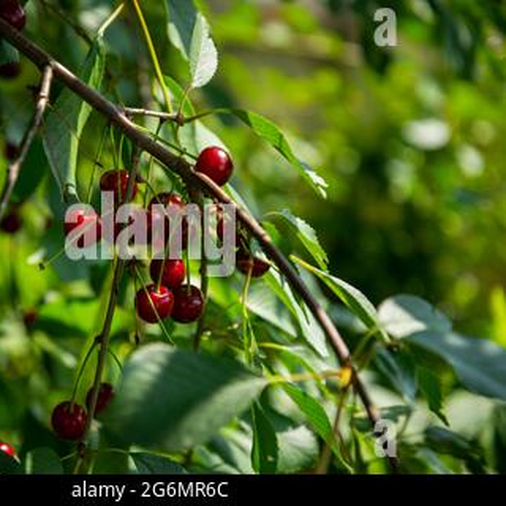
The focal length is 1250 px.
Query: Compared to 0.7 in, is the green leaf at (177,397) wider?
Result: Yes
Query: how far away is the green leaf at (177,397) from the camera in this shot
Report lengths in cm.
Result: 52.5
